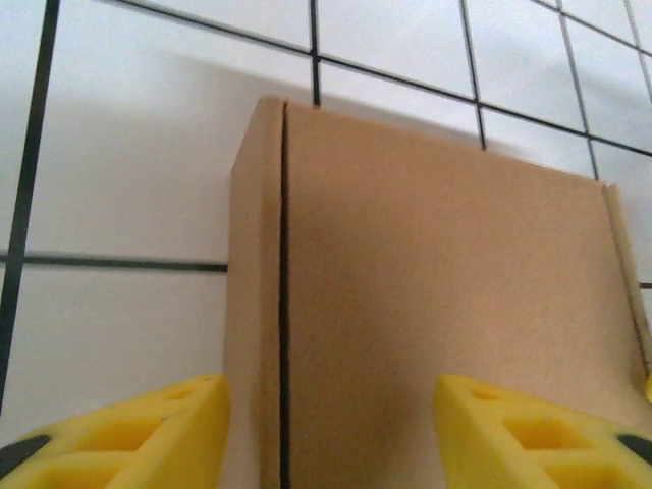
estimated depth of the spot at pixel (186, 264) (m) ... 0.137
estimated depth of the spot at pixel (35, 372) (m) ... 0.112
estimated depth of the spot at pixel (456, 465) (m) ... 0.082
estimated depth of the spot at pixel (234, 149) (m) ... 0.155
